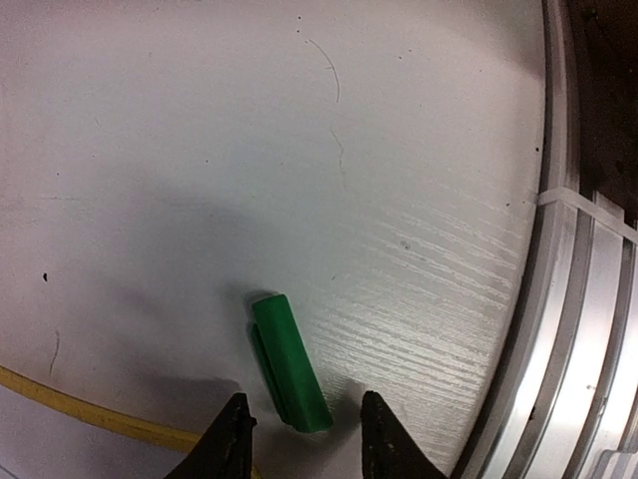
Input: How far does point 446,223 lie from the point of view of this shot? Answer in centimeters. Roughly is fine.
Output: 11
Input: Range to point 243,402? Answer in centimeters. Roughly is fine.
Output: 8
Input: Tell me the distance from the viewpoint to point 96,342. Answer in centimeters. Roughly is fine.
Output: 10
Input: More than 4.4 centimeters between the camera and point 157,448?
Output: yes
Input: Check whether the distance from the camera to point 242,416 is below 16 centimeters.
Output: yes
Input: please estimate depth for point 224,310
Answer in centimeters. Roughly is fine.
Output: 10
